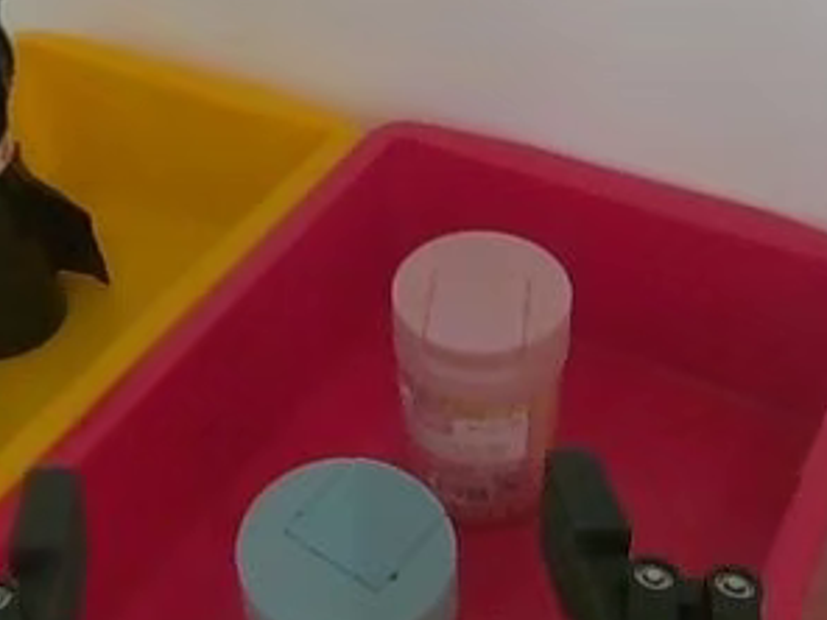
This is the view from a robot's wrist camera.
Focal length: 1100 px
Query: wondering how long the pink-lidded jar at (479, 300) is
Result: 3.5 inches
